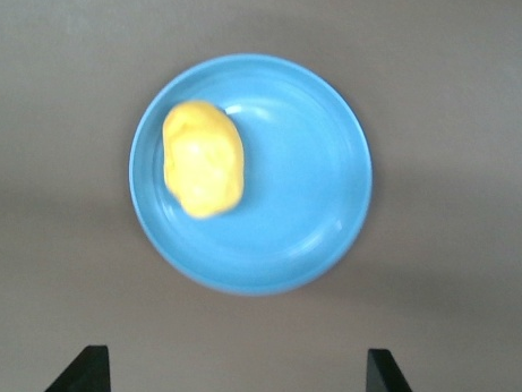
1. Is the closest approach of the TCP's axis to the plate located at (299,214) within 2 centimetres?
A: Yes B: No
B
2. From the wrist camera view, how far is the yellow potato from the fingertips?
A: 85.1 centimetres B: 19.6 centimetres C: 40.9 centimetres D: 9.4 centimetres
B
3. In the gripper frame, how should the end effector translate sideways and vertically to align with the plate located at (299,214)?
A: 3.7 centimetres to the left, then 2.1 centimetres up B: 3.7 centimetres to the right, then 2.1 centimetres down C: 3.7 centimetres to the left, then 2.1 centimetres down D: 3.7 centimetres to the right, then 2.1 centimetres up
D
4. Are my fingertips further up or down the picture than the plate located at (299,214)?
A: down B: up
A
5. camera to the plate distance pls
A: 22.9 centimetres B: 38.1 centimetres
B
